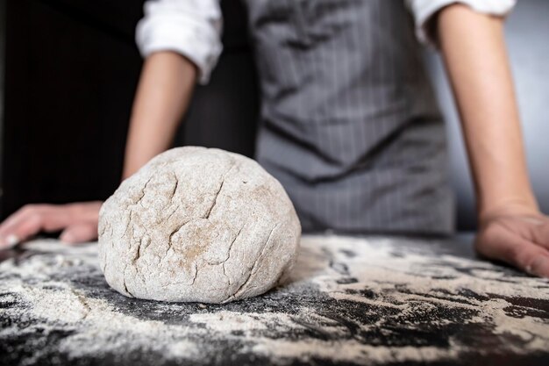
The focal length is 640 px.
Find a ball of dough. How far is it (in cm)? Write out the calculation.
Pixel: (197, 229)
Edges: (99, 236), (297, 220)
Apparent size = √((297 − 99)² + (236 − 220)²) = 199 px
True size ≈ 17.5 cm
Depth = focal length × true size / apparent size = 640 × 17.5 / 199 = 56.3 cm
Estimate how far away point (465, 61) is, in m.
0.773
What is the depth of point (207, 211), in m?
0.559
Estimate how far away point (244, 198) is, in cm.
56.6
